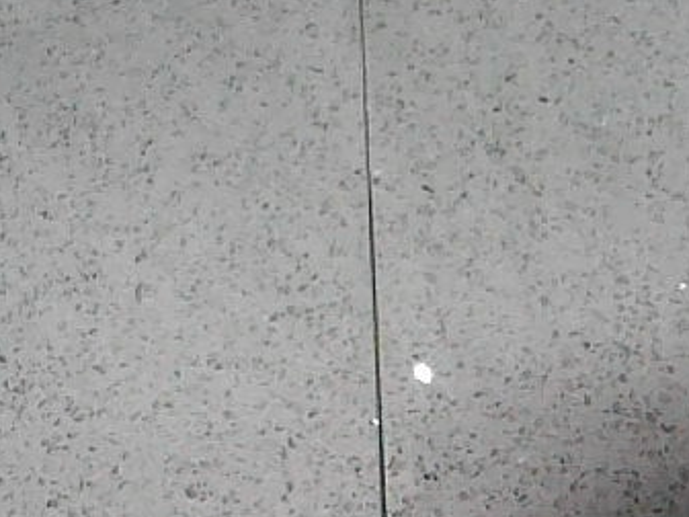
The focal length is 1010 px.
Distance of the spot at (x=487, y=384) from the lens, in m? Just the number.
=> 0.300
So how far away from us is the spot at (x=31, y=450) in this picture, in m? Just the number.
=> 0.319
What is the true 3D distance from the spot at (x=441, y=438) to the spot at (x=52, y=179), in m? Just the number.
=> 0.162
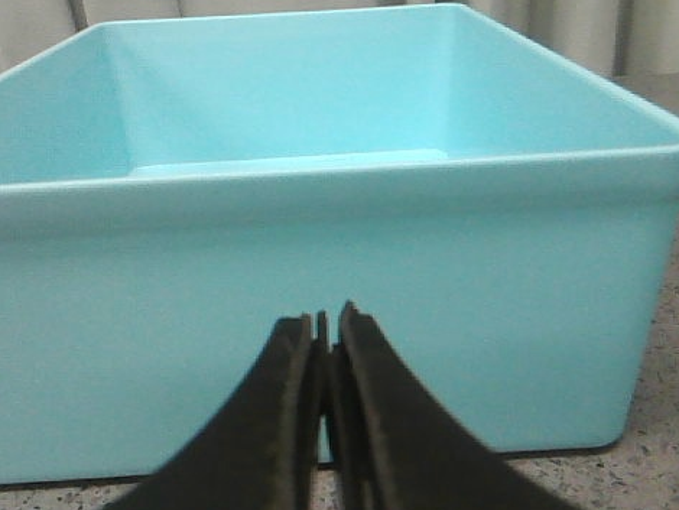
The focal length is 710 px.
Distance of the spot at (x=292, y=91) from the lens, in m? Just the number.
=> 0.476
So how far away from us is the spot at (x=519, y=305) in this picture, in m? Just the number.
=> 0.199
What is the true 3D distance from the spot at (x=487, y=454) to the spot at (x=351, y=75), in m? Just the number.
=> 0.422
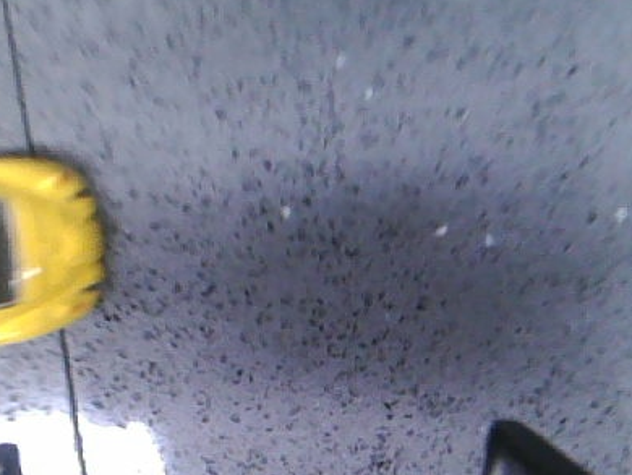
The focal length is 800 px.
Distance of the spot at (x=192, y=96) from the lens, in m? Just the number.
=> 0.222
So how far away from us is the spot at (x=627, y=341) in this picture, in m? Just the number.
=> 0.242
What is the true 3D distance from the spot at (x=501, y=60) to the spot at (x=407, y=445), in m? Just the number.
=> 0.113
